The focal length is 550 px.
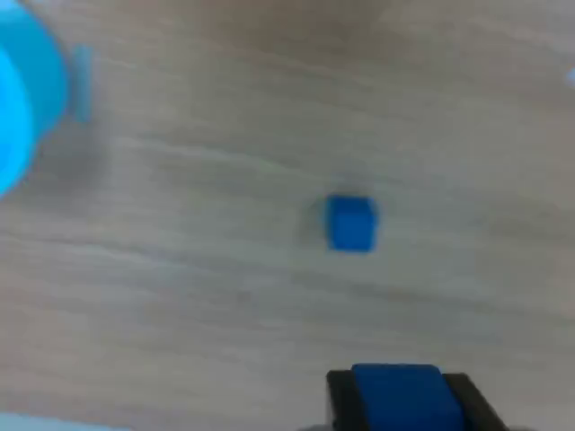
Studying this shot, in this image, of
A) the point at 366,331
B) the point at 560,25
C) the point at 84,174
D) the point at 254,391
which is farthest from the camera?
the point at 254,391

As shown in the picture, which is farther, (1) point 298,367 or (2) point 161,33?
(1) point 298,367

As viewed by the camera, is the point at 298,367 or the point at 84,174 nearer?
the point at 84,174

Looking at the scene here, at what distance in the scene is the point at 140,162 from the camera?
1.064ft

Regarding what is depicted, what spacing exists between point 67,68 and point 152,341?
0.626 ft

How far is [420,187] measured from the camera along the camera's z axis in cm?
33.0

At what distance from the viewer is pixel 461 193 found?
1.089ft

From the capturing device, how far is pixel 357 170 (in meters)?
0.33

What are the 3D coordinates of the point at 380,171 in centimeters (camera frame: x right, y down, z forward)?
(5.6, -2.7, 32.6)

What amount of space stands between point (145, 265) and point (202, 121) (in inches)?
4.19

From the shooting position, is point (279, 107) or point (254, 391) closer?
point (279, 107)

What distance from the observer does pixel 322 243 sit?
0.35 meters

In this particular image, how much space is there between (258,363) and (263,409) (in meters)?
0.05

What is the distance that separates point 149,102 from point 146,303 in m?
0.14

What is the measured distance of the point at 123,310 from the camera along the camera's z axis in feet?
1.23

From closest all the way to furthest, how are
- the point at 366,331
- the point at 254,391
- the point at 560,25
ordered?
the point at 560,25 < the point at 366,331 < the point at 254,391

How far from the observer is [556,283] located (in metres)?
0.36

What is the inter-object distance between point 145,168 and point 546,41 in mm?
232

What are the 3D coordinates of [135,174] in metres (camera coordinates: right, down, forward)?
(-0.090, -0.025, 0.328)

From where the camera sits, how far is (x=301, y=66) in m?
0.30

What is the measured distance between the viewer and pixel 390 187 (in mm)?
330

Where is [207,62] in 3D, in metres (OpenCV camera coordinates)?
(-0.043, -0.084, 0.298)

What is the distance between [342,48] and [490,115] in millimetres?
92
